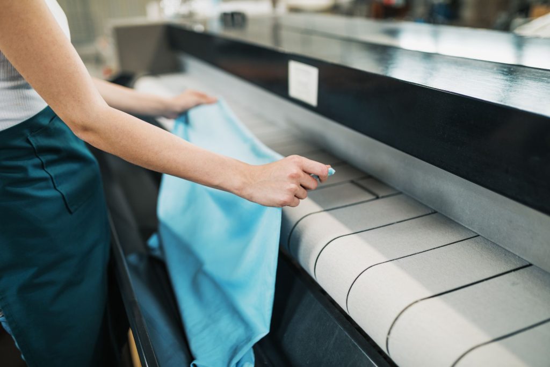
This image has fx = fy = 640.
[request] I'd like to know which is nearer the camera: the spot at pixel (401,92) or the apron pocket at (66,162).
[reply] spot at pixel (401,92)
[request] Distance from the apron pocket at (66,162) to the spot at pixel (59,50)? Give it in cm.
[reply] 26.3
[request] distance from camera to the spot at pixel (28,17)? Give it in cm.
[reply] 84.5
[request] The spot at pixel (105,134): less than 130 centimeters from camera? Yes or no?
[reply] Yes
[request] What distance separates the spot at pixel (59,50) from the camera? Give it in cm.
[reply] 87.4
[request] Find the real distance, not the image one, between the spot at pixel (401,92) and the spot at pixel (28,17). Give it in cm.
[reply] 52.2
